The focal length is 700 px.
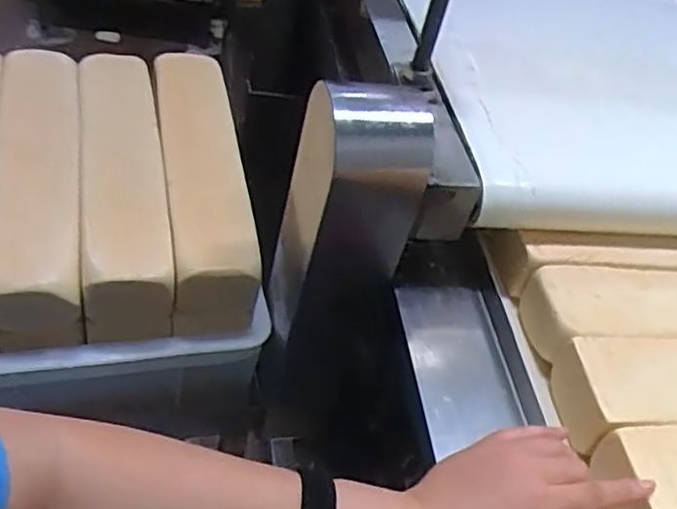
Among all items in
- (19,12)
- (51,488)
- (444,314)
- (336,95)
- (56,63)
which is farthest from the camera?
(19,12)

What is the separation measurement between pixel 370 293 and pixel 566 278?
0.563ft

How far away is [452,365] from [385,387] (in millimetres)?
137

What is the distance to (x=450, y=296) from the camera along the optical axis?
57.2cm

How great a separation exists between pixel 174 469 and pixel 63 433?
0.200ft

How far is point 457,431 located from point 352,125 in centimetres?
24.4

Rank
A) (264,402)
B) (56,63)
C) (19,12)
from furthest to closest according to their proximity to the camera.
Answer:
1. (19,12)
2. (264,402)
3. (56,63)

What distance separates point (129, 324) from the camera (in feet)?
1.918

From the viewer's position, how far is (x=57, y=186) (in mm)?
566

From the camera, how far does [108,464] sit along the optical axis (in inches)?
13.77

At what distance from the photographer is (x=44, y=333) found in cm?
55.6

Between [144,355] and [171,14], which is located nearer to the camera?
[144,355]

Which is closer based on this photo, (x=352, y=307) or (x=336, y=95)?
(x=336, y=95)

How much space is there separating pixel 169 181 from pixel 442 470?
33.4 cm

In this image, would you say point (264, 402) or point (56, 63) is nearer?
point (56, 63)

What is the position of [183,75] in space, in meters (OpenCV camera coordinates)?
(-0.154, -0.179, 0.696)

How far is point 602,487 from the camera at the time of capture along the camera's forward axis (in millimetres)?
426

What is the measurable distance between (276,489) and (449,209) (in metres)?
0.254

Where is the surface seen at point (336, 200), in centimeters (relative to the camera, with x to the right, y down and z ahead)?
(-0.2, -4.4, 57.2)

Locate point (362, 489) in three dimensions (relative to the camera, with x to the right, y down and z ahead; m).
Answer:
(0.015, 0.143, 0.425)

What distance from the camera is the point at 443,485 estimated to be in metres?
0.431

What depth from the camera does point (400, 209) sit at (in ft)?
1.839

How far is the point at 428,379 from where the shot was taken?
54.6 cm
